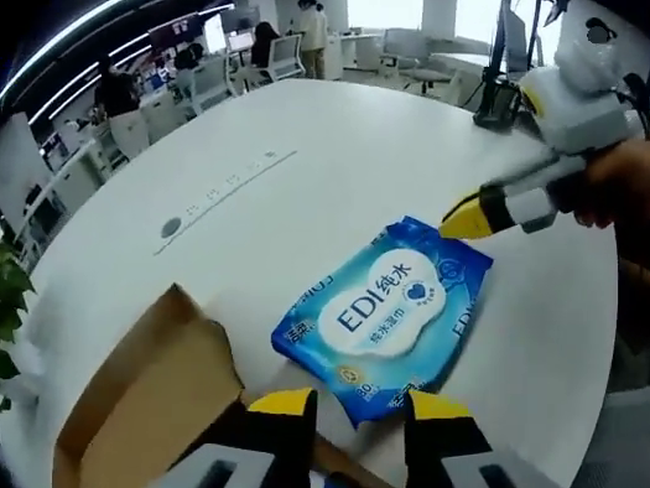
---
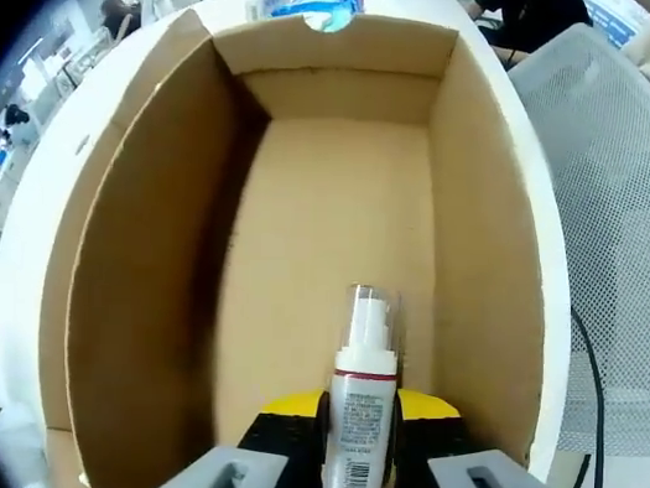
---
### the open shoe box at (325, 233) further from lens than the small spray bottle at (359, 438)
Yes

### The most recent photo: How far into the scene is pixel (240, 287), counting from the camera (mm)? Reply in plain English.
About 148 millimetres.

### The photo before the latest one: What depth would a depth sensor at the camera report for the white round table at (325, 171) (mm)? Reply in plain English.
About 391 millimetres from the camera.

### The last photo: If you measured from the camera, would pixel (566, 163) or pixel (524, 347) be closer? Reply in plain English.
Pixel (524, 347) is closer to the camera.

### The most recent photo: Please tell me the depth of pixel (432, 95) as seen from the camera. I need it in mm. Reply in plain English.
Pixel (432, 95) sits about 153 millimetres away.

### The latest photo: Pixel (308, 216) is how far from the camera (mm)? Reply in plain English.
159 millimetres, roughly.

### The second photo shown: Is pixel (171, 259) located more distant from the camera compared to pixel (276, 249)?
No

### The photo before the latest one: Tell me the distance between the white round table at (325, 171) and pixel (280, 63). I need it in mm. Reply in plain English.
About 2658 millimetres.

